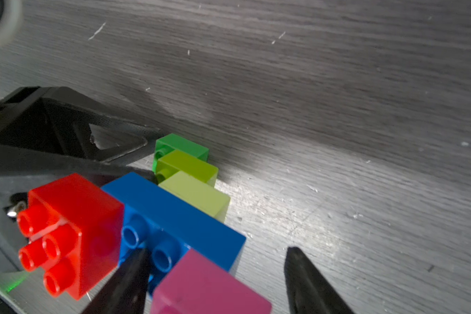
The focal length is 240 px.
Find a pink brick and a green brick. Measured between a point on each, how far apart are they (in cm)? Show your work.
Pink brick: pixel (202, 300), depth ≈ 7.0 cm
Green brick: pixel (176, 162), depth ≈ 14.0 cm
Offset in the image plane ≈ 3.5 cm
Depth offset = 14.0 - 7.0 = 7.0 cm
Total distance = √(offset in the image plane² + depth offset²) = √(3.5² + 7.0²) = 7.8 cm
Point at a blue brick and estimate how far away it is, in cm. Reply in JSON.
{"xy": [169, 227], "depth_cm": 9.0}
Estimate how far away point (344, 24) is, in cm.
12.0
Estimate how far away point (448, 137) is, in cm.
11.2
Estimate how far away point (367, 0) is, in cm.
11.4
